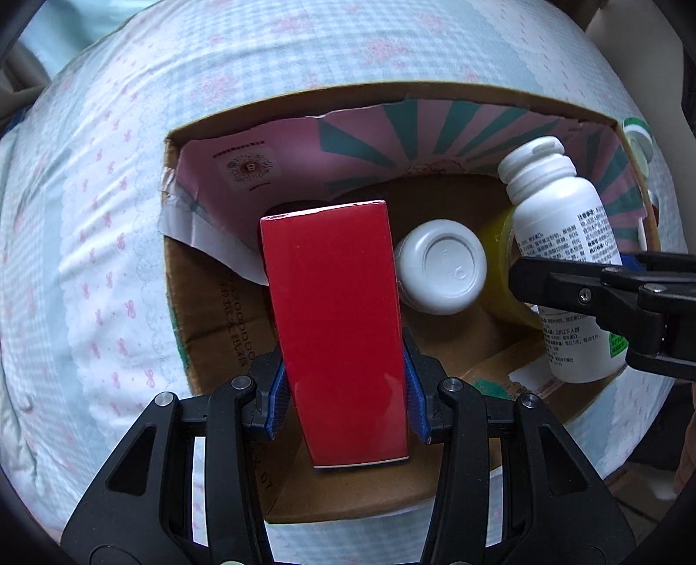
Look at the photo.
### closer one? the pill bottle at x=561, y=230 / the white-capped bottle at x=440, y=265
Answer in a sentence.
The pill bottle is nearer.

### Do you know how wide the tall red box at x=335, y=322 is? Tell me briefly.
About 0.041 metres across.

### How far back from the lens is the open cardboard box at x=205, y=304? Tell me briefly.
About 0.097 metres from the camera.

